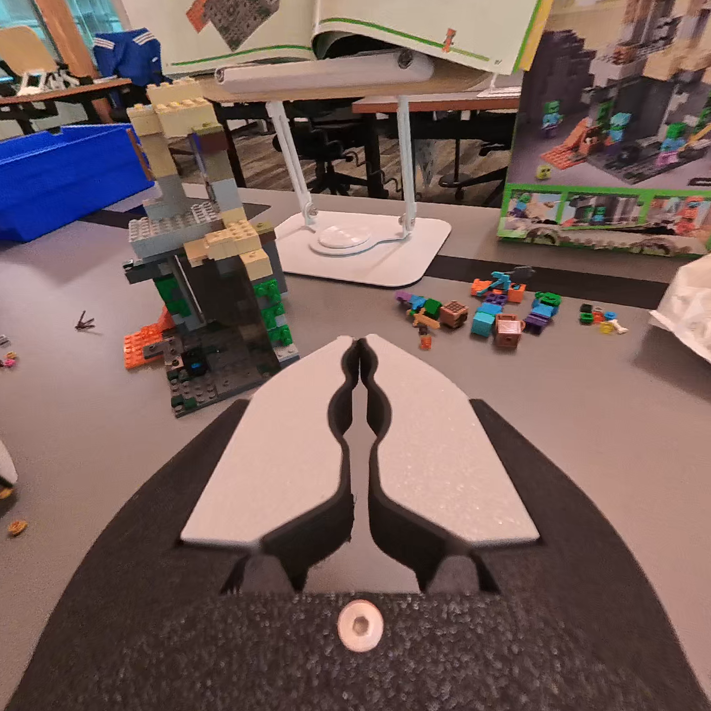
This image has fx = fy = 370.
> What's the z-distance of point x=578, y=445 from the camera in inches? No need to be exact. Number only.
8
> Guess how far point x=116, y=27 is from the lens. [inches] No need to be exact. Number only.
190
> What's the distance from my viewpoint to point x=384, y=440 in inches? No need to be exact. Number only.
3
> Give me the direct distance from point x=578, y=445 to point x=463, y=520. [inches] No need to be exact. Number only.
7
> Order point x=200, y=250 and point x=458, y=487 by distance to the camera: which is closest?
point x=458, y=487
> Could you check if point x=463, y=520 is closer to the camera than 4in? True or false?
True
